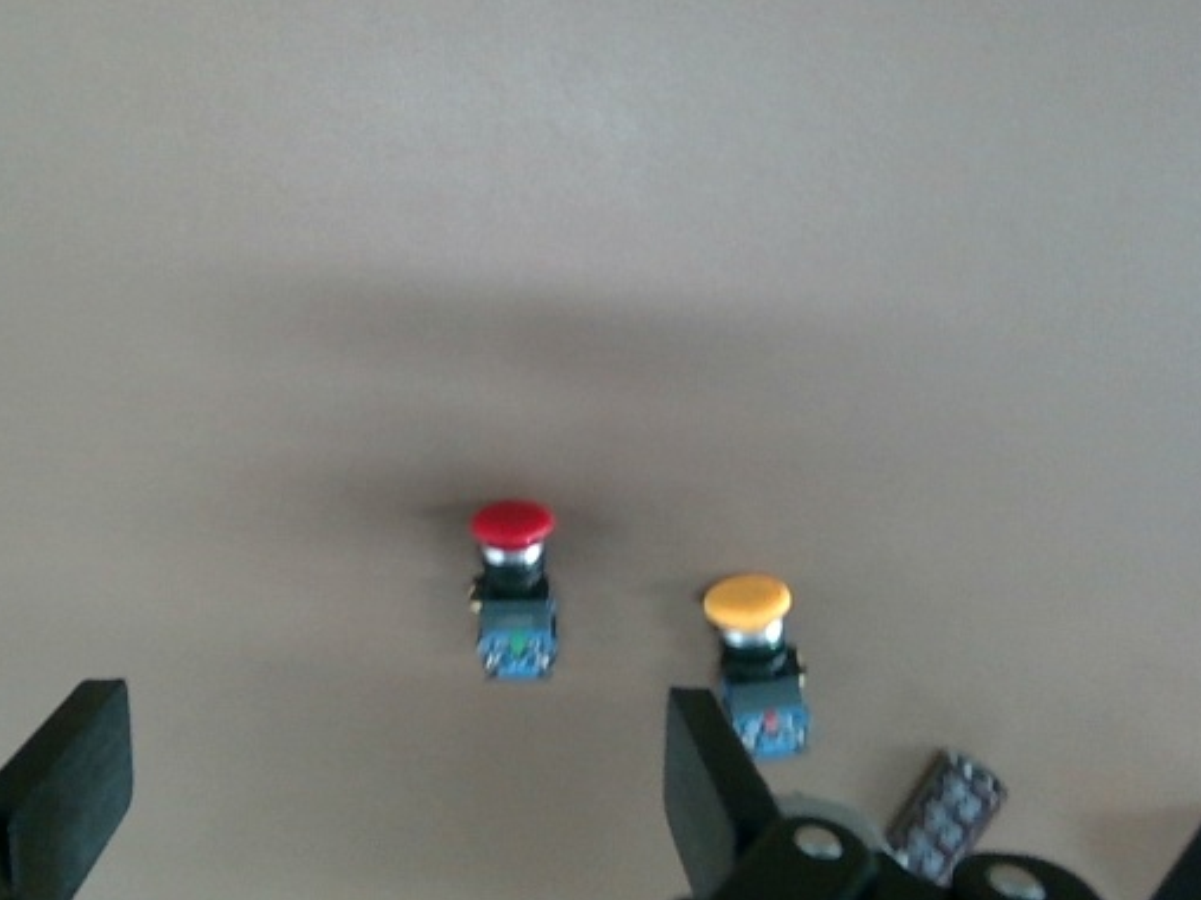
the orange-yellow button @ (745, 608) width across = 1.5 in
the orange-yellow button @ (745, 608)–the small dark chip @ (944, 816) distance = 5.7 in
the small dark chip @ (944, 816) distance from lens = 16.8 in
